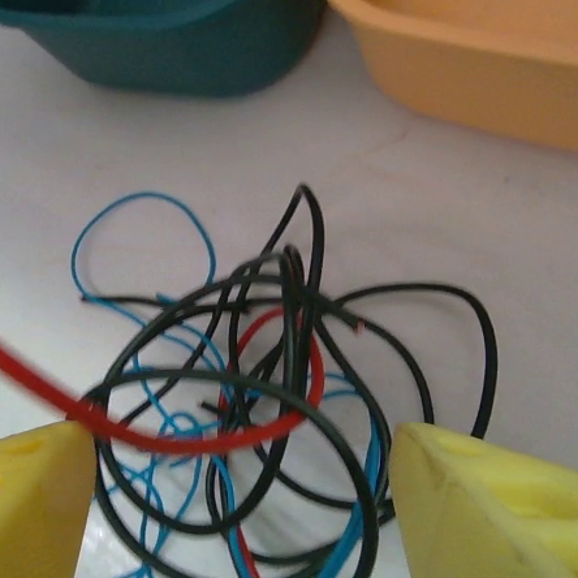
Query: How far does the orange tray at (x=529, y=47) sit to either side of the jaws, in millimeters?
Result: Something like 74 mm right.
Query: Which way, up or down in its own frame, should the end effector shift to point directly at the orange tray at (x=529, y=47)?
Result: Move the gripper up.
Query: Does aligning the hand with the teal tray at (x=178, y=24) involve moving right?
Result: No.
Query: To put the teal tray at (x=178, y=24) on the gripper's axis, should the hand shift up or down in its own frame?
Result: The gripper should go up.
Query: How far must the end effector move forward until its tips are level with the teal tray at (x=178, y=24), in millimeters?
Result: Looks like 128 mm.
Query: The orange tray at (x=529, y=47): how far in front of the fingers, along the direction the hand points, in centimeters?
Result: Approximately 7.5 cm.
